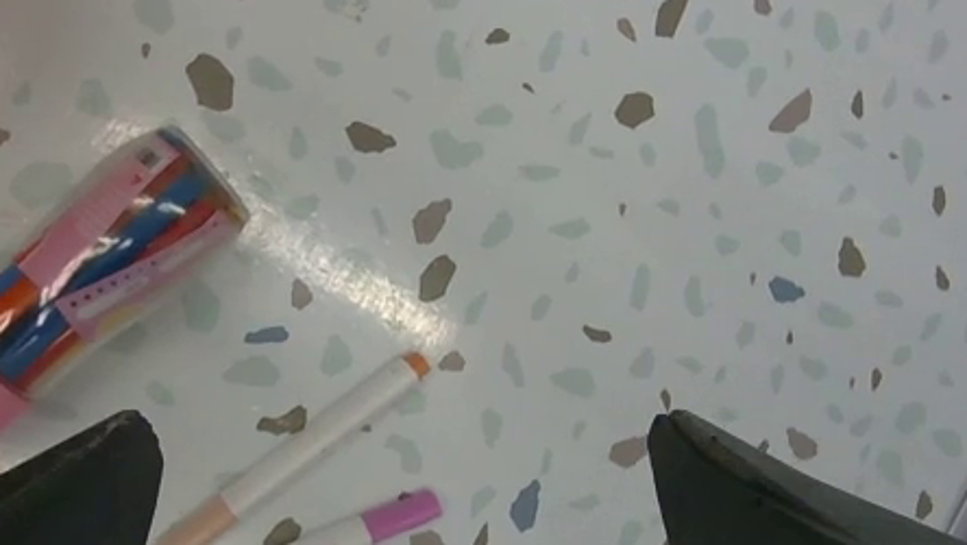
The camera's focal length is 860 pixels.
tool tip to the fat pink tube: 16.0 centimetres.
